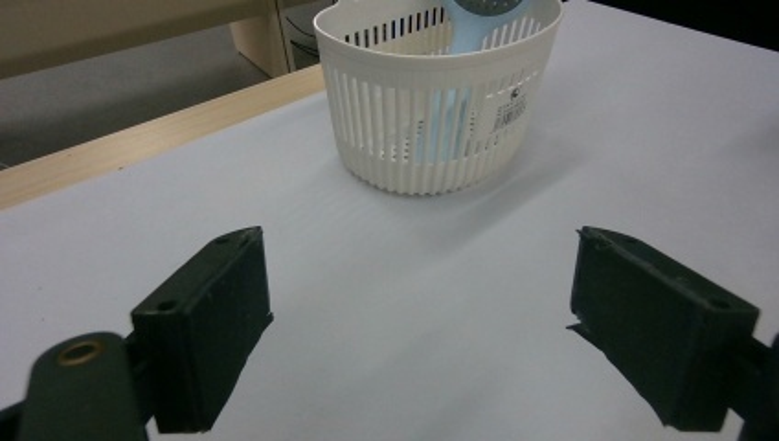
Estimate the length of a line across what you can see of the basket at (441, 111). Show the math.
True size ≈ 13.0 cm
Edges: (327, 97), (533, 97)
Size in the image = 533 - 327 = 206 px
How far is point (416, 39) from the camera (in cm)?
30.8
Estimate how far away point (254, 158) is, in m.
0.316
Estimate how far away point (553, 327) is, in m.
0.211
